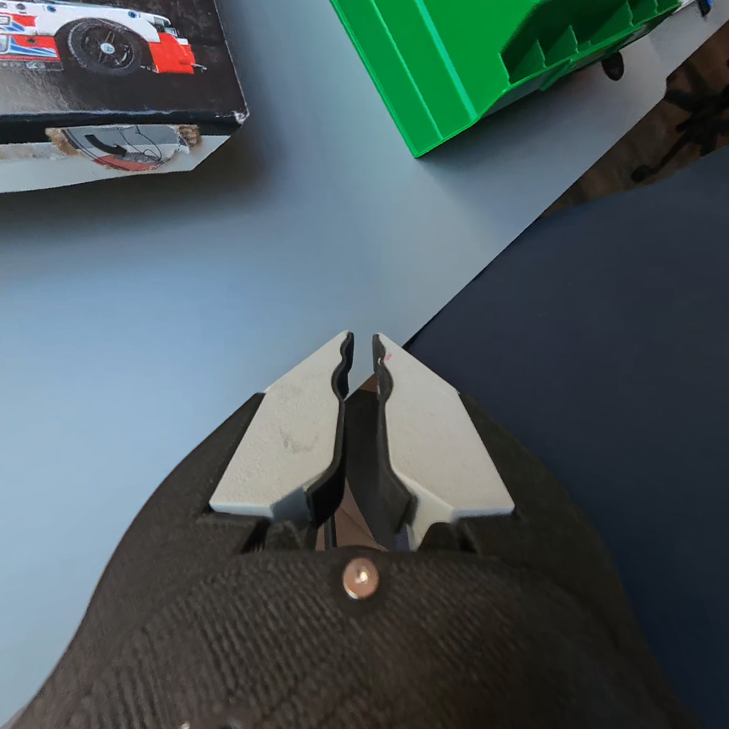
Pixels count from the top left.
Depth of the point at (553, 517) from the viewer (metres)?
0.062

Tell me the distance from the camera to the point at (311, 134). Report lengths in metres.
0.209

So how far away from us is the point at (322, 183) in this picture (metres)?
0.211

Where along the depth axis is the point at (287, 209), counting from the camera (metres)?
0.204

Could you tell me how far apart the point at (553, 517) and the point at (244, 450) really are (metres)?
0.071

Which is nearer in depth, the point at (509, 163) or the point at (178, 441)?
point at (178, 441)

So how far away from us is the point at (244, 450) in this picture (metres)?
0.077

